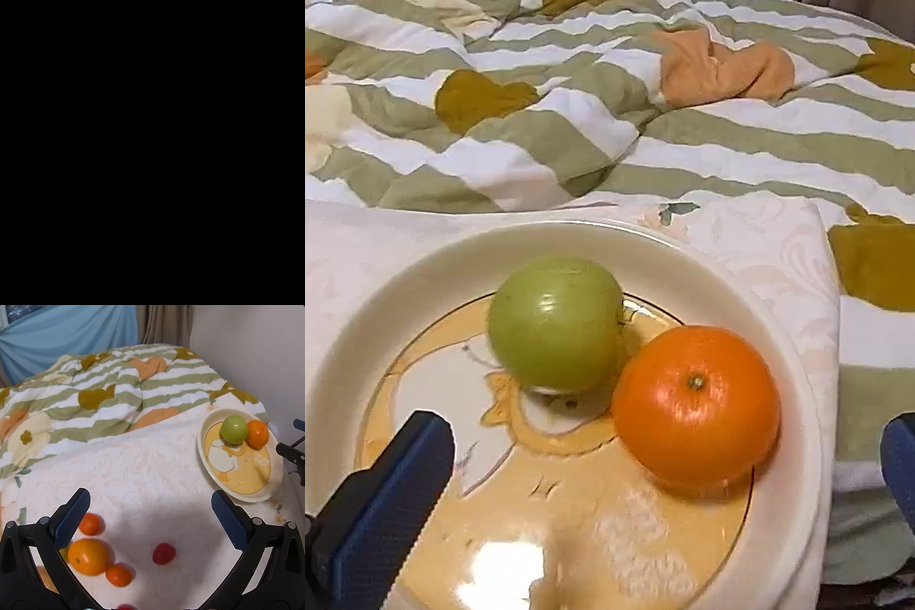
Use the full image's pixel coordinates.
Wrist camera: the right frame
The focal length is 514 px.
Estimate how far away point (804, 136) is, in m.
0.66
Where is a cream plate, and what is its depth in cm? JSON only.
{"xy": [330, 373], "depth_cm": 17.7}
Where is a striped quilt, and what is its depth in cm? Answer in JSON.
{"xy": [581, 106], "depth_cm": 58.9}
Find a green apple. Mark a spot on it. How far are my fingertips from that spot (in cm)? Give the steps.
Where the fingertips would meet: at (666, 416), depth ≈ 12.9 cm
Green apple: at (557, 324), depth ≈ 17.7 cm
Forward = object depth - fingertip depth = 17.7 - 12.9 = 4.8 cm
Right of the fingertips ≈ -3.8 cm
Down from the fingertips ≈ -1.9 cm
Total distance = √(forward² + right² + down²) = √(4.8² + (-3.8)² + (-1.9)²) = 6.4 cm
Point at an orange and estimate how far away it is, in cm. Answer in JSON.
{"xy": [696, 406], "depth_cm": 15.7}
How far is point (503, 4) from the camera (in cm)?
89.2
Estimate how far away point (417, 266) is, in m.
0.21
